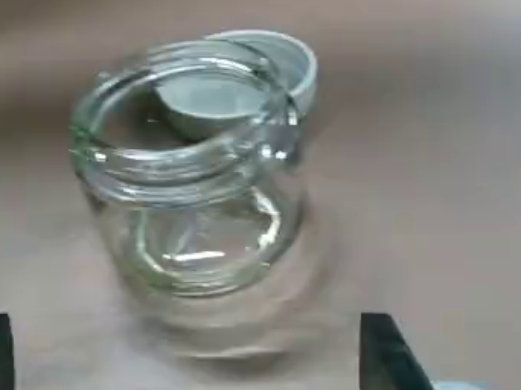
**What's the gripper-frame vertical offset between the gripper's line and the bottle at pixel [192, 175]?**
2.7 cm up

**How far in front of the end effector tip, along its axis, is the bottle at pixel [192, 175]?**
5.5 cm

